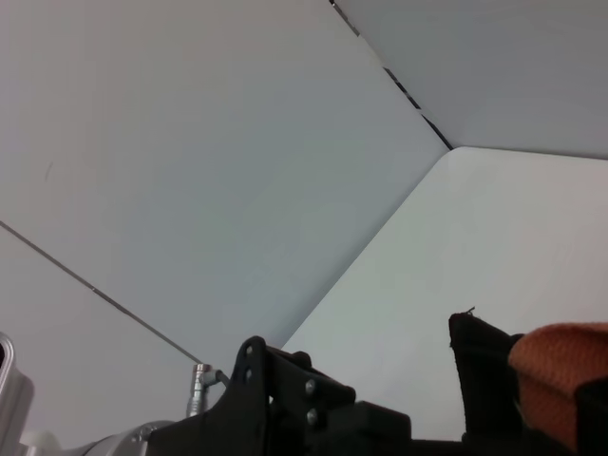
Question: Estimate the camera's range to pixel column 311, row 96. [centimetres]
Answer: I'd say 69.2 cm.

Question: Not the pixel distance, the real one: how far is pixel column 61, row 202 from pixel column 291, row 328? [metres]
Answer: Roughly 0.309 m.

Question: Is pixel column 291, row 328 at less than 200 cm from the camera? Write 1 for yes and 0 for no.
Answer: 1

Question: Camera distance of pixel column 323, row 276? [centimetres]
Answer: I'd estimate 73.9 cm.

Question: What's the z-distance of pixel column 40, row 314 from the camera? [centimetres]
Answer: The depth is 58.9 cm.

